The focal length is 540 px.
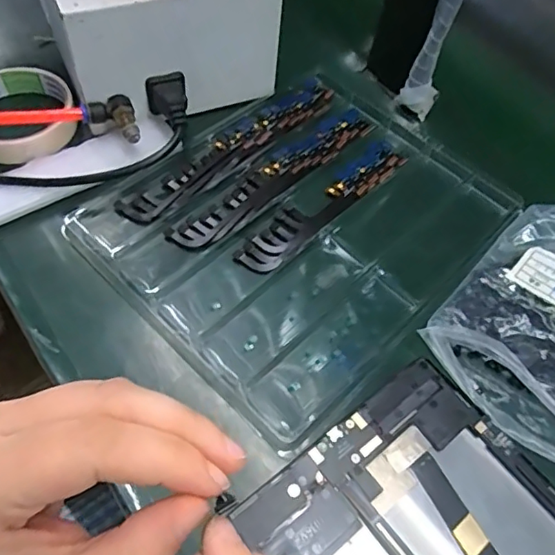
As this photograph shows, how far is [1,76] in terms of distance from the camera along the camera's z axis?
429 mm

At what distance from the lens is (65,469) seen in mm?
138

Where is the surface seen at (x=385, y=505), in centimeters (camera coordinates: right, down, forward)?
(5.4, 11.4, 27.0)

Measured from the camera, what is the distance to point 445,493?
278mm

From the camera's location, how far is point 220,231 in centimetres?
37.6

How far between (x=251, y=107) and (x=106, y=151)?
0.123 m

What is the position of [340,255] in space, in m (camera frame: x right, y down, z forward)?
(0.044, -0.015, 0.377)

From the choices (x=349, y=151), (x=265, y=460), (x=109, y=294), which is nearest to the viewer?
(x=265, y=460)

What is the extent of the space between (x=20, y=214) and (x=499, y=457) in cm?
33.9

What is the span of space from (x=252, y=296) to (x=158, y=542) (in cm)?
21.5

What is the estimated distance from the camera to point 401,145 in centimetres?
44.3

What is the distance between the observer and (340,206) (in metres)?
0.399

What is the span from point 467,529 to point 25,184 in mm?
348

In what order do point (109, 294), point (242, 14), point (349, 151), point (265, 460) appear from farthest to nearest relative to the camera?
1. point (349, 151)
2. point (242, 14)
3. point (109, 294)
4. point (265, 460)

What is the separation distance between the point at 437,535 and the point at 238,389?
131 millimetres

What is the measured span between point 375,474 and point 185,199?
0.749ft

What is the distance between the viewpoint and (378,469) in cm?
28.0

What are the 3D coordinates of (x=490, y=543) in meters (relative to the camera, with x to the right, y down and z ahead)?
(0.104, 0.130, 0.264)

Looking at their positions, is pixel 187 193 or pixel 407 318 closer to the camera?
pixel 407 318

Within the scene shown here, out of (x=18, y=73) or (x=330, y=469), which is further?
(x=18, y=73)

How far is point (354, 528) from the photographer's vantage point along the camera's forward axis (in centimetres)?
26.3

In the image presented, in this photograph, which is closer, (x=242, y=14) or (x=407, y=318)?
(x=407, y=318)

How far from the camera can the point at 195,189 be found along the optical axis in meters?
0.397
